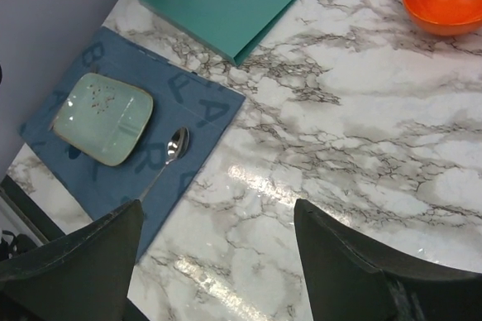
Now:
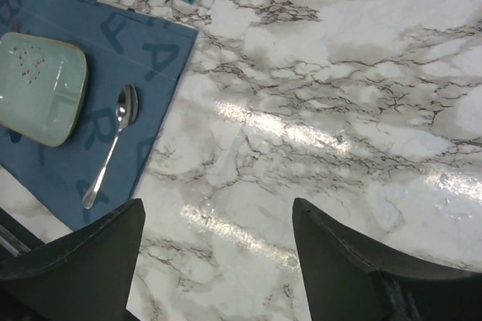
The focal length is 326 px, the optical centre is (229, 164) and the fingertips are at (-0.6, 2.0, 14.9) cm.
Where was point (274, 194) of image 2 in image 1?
[289, 229]
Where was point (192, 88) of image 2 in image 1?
[234, 138]
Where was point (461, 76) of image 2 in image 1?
[439, 159]
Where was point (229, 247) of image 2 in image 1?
[245, 268]
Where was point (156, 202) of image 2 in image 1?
[189, 224]
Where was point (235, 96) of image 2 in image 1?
[268, 149]
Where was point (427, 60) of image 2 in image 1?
[416, 145]
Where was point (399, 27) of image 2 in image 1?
[397, 119]
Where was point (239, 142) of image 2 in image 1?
[266, 185]
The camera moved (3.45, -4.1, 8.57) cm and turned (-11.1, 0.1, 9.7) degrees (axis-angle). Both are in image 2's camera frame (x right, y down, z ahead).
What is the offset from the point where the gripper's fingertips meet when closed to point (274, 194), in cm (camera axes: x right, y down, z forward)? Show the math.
Match in image 1: (289, 229)
Lens distortion: small
Without the rotation = (289, 229) rotated by (11.1, -0.1, -9.7) degrees = (292, 155)
Shift in y = 155 − 194 = -39 px
Pixels from centre = 155 − 164 = -9 px
Depth = (focal length × move down − pixels from centre × move ahead) ÷ shift = (326 × (-4.1) − (-9) × 8.57) ÷ (-39) = (-1336.6 − (-77.13)) ÷ (-39) = -1259.47 ÷ (-39) = 32.3 cm
Right of the camera = (x − centre x) × depth ÷ focal length = (274 − 229) × 32.3 ÷ 326 = 4.5 cm
Down from the camera = (y − centre y) × depth ÷ focal length = (194 − 164) × 32.3 ÷ 326 = 3.0 cm
From the fingertips = (right, down, depth) − fingertips = (4.5, 3.0, 32.3) − (-0.6, 2.0, 14.9) = (5.1, 1.0, 17.4) cm
If I closed now, would that point be between the fingertips? no
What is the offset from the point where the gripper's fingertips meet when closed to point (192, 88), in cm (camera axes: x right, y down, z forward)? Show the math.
Match in image 1: (234, 138)
Lens distortion: small
Without the rotation = (234, 138) rotated by (11.1, -0.1, -9.7) degrees = (224, 72)
Shift in x = 224 − 192 = 32 px
Pixels from centre = 224 − 229 = -5 px
Depth = (focal length × move right − pixels from centre × move ahead) ÷ shift = (326 × 3.45 − (-5) × 8.57) ÷ 32 = (1124.7 − (-42.85)) ÷ 32 = 1167.55 ÷ 32 = 36.5 cm
Right of the camera = (x − centre x) × depth ÷ focal length = (192 − 229) × 36.5 ÷ 326 = -4.1 cm
Down from the camera = (y − centre y) × depth ÷ focal length = (88 − 164) × 36.5 ÷ 326 = -8.5 cm
From the fingertips = (right, down, depth) − fingertips = (-4.1, -8.5, 36.5) − (-0.6, 2.0, 14.9) = (-3.5, -10.5, 21.6) cm
If I closed now, would that point be between the fingertips? no
